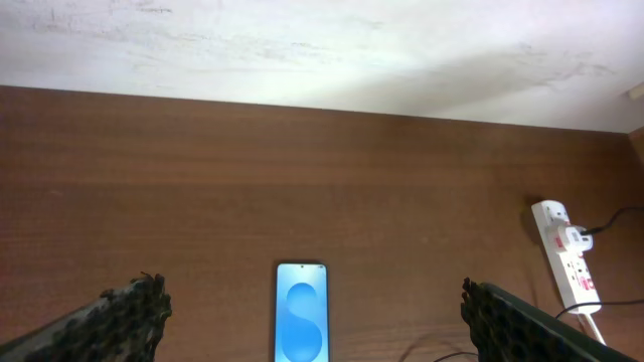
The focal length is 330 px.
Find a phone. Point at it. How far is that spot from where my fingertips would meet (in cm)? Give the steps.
Where the fingertips would meet: pixel (319, 297), depth ≈ 9.5 cm
Phone: pixel (300, 293), depth ≈ 46.2 cm
Forward = object depth − fingertip depth = 46.2 − 9.5 = 36.7 cm
Right of the fingertips ≈ -3.0 cm
Down from the fingertips ≈ 12.4 cm
Distance = √(forward² + right² + down²) = √(36.7² + (-3.0)² + 12.4²) = 38.9 cm
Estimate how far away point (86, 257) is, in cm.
41.4
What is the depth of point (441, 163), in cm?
64.0
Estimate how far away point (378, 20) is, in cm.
43.2
